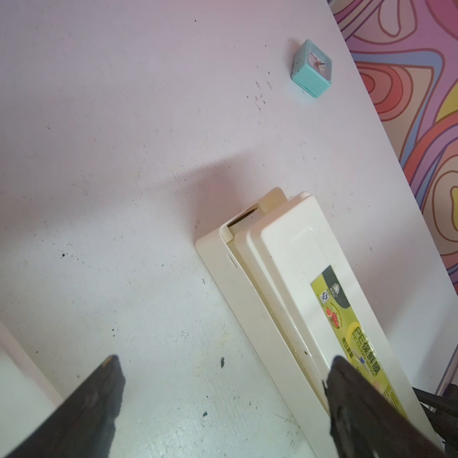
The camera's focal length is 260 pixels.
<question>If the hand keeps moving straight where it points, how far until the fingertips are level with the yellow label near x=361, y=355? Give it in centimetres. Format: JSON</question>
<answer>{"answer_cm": 9.3}</answer>
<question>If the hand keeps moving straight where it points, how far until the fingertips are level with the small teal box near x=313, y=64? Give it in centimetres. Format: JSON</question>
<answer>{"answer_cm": 40.0}</answer>
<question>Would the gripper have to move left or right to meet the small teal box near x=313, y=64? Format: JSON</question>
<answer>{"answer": "right"}</answer>
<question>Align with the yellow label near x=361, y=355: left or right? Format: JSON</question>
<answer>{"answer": "right"}</answer>
